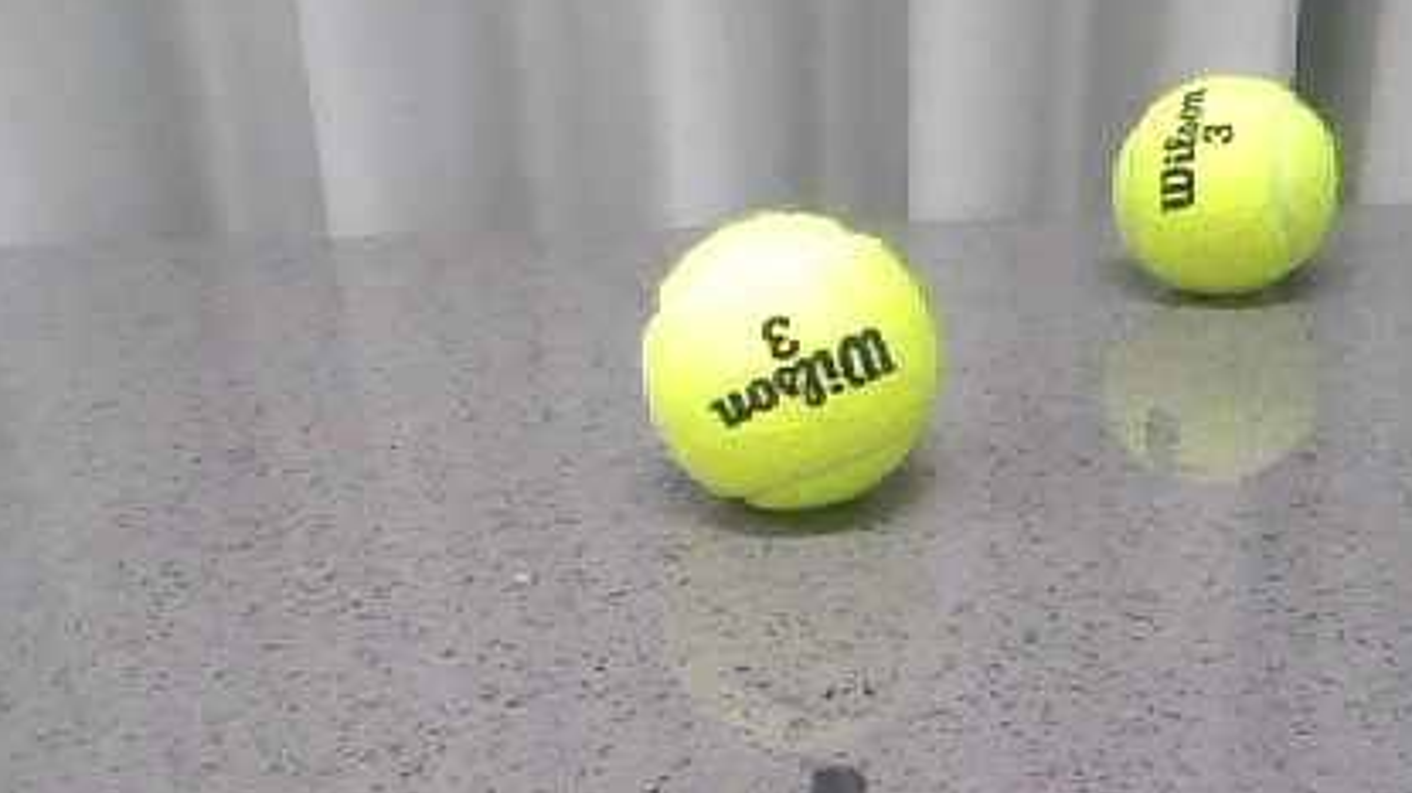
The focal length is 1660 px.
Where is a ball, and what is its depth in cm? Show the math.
Location: (787, 348)
Edge pixels: (791, 212), (791, 508)
Span in the image = 508 - 212 = 296 px
Real span: about 6.6 cm
Depth = focal length * real span / span in the image = 1660 * 6.6 / 296 = 37.0 cm
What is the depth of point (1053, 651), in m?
0.326
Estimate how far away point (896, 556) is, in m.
0.368
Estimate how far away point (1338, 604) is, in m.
0.339
